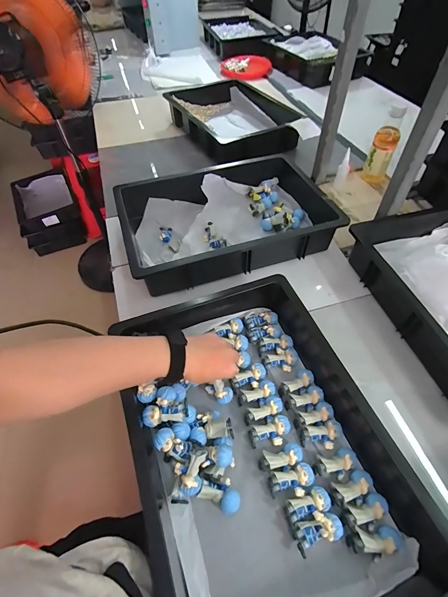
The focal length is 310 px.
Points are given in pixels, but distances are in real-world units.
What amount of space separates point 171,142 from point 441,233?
2.879 feet

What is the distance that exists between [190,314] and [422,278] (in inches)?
15.70

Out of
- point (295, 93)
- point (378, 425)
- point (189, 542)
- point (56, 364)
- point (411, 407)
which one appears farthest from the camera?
point (295, 93)

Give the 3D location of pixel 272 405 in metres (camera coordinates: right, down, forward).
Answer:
(0.075, 0.165, 0.473)

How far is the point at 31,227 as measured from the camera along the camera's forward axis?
165.7cm

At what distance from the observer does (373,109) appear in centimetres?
133.1

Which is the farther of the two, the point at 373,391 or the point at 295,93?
the point at 295,93

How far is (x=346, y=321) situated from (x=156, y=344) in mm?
405

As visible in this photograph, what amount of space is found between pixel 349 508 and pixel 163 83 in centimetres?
162.7

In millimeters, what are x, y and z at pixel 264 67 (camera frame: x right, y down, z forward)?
(189, -1083, 1442)

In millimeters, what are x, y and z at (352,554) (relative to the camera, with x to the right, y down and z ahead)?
(159, 318, 382)

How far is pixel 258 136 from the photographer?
2.993 ft

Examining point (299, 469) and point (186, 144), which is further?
point (186, 144)

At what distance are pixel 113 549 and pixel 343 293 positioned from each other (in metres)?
0.559

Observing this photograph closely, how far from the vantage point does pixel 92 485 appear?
1.042 m

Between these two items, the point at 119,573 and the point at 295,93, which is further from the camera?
the point at 295,93

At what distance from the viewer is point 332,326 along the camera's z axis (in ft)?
1.969

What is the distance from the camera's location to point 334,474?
1.415 feet

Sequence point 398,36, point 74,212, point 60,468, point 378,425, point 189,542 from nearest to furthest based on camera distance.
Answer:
point 189,542 → point 378,425 → point 60,468 → point 74,212 → point 398,36

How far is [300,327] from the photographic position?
0.563 metres

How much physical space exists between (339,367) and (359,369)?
0.191ft

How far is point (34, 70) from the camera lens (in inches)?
39.99

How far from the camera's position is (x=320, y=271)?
0.673m
